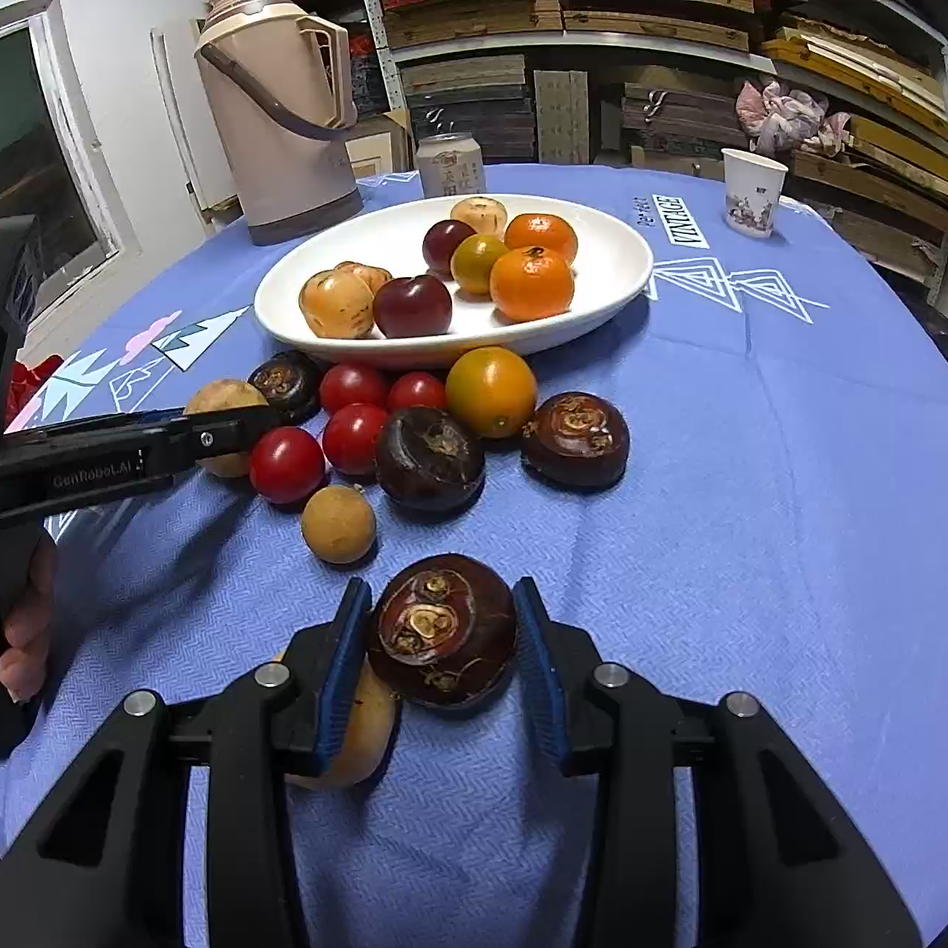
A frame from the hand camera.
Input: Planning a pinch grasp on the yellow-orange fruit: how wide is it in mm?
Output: The width of the yellow-orange fruit is 36 mm.
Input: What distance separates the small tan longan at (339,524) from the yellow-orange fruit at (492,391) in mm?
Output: The distance separating the small tan longan and the yellow-orange fruit is roughly 75 mm.
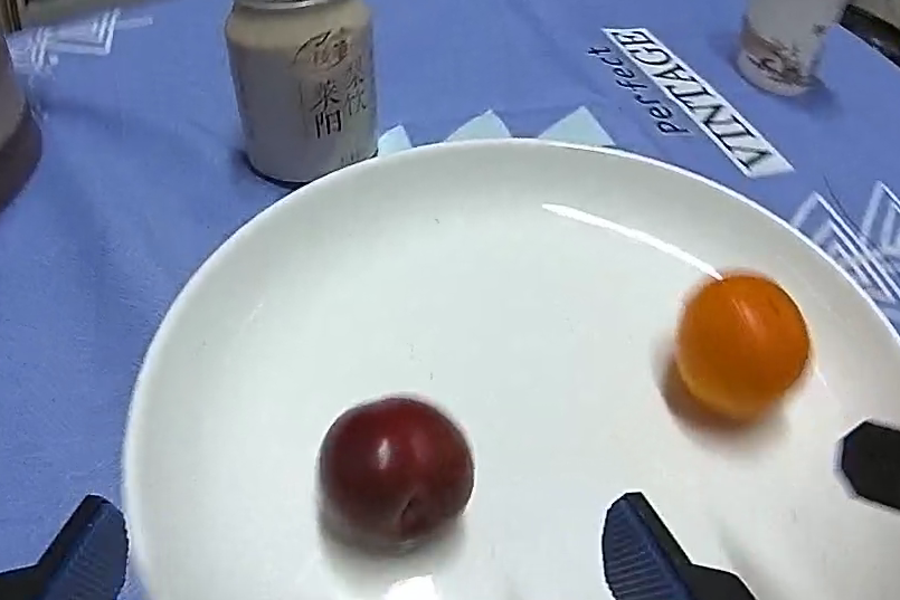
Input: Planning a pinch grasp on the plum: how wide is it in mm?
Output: The width of the plum is 39 mm.
